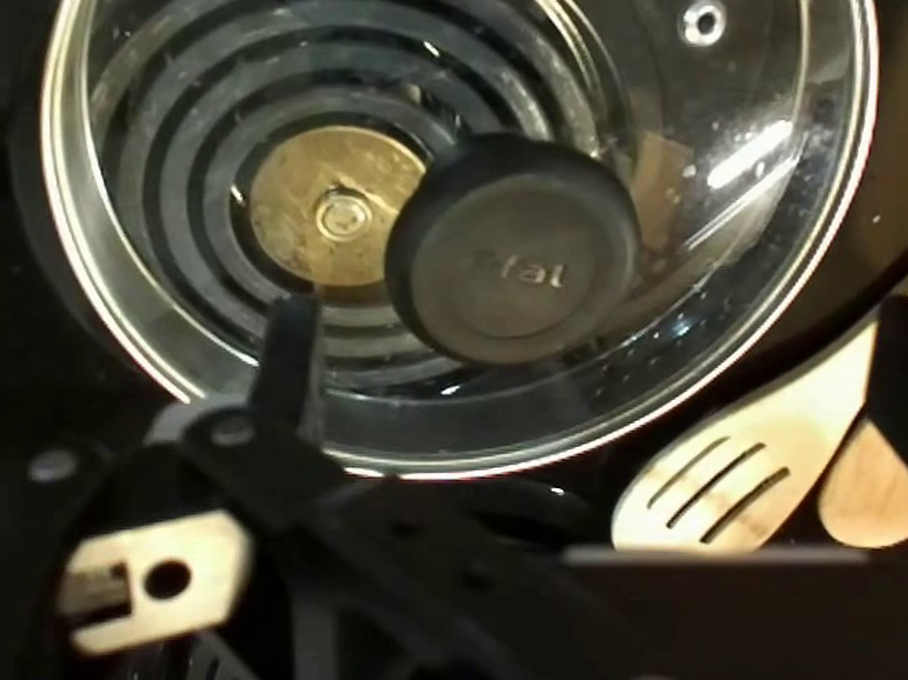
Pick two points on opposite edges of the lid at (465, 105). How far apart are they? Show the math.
True size ≈ 20.4 cm
Edge pixels: (43, 105), (871, 105)
Size in the image = 871 - 43 = 828 px
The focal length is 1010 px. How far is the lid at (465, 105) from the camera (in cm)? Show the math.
Distance from the camera = focal length × true size / size in the image = 1010 × 20.4 / 828 = 24.9 cm
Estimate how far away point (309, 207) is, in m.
0.28
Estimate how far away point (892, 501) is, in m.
0.37
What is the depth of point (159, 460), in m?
0.12
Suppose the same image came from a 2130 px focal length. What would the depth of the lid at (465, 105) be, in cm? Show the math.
Distance from the camera = focal length × true size / size in the image = 2130 × 20.4 / 828 = 52.5 cm
